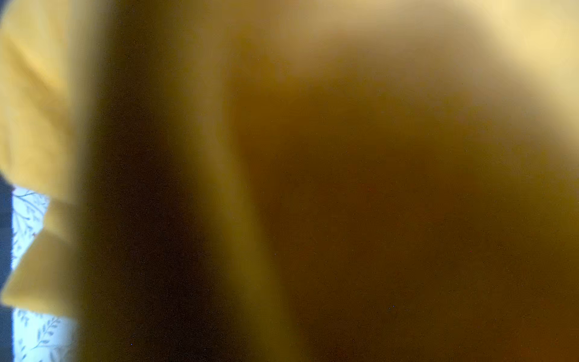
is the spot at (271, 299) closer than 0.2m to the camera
Yes.
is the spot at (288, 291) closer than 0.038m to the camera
No.
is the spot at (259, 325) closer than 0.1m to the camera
Yes.
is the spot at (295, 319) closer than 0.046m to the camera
No.
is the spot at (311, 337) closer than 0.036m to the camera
No.
